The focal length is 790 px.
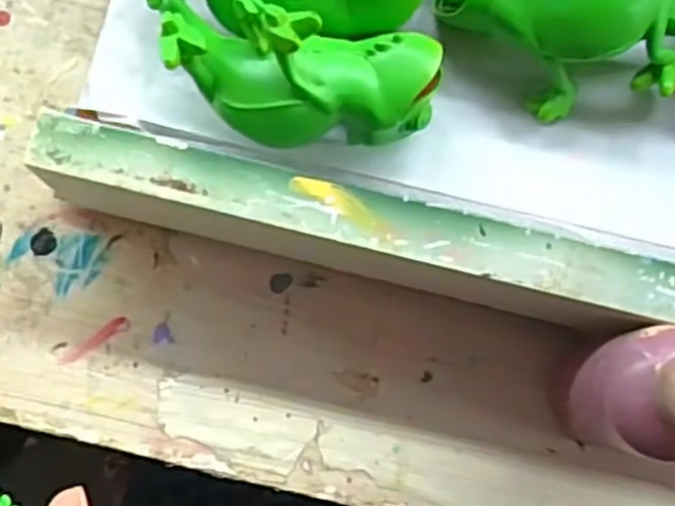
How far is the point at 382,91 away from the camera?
0.247 metres

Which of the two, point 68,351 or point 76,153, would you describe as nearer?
point 76,153

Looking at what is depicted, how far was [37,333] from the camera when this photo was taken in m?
0.276

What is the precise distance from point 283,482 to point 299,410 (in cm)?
2.4

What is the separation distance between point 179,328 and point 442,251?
0.102 metres

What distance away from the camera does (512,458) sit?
273 millimetres

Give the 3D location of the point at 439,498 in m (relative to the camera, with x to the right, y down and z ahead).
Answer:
(0.035, 0.084, 0.270)

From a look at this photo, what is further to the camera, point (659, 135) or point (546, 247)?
point (659, 135)

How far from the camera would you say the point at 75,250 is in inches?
11.07

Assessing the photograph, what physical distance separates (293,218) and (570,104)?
0.114 metres

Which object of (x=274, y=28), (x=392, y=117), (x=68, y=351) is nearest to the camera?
(x=274, y=28)

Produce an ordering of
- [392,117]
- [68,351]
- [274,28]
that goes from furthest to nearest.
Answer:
[68,351]
[392,117]
[274,28]

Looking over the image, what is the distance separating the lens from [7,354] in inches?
10.83

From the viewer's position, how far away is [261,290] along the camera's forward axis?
0.917 ft

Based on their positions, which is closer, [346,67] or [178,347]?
[346,67]

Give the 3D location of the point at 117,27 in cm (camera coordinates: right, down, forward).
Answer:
(-7.8, -8.0, 28.7)

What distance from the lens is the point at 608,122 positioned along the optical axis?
0.925 feet

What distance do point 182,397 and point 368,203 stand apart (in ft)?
0.327

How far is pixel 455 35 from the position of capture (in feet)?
0.941

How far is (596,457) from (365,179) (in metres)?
0.126

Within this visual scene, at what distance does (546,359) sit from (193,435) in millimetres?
124

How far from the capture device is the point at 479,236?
0.229m

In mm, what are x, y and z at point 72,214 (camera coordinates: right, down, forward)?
(-93, -14, 283)
